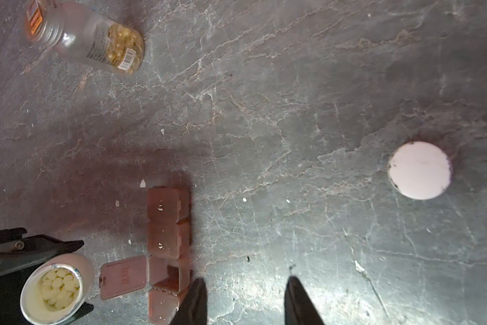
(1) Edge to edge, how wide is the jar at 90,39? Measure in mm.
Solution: approximately 48 mm
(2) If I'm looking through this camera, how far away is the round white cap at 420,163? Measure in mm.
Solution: approximately 157 mm
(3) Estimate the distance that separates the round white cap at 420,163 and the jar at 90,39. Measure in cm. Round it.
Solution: approximately 28 cm
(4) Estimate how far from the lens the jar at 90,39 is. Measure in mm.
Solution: approximately 248 mm
